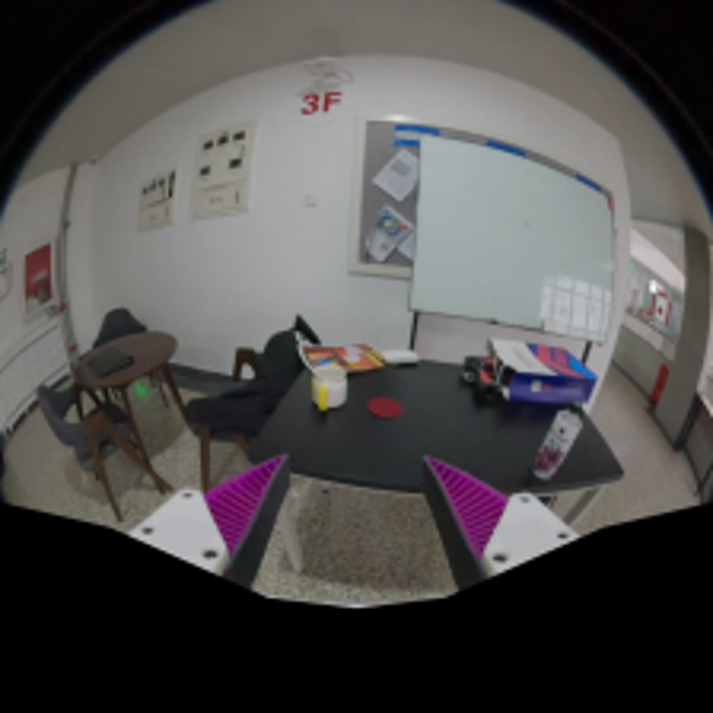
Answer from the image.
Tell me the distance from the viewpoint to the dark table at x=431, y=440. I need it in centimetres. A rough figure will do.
61 centimetres.
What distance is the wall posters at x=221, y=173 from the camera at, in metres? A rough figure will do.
1.48 metres.
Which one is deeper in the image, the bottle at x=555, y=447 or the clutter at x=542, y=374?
The clutter.
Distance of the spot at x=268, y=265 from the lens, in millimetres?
1726 millimetres.
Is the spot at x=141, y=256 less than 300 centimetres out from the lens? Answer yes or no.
Yes.
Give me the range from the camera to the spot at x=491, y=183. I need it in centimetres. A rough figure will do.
100 centimetres.
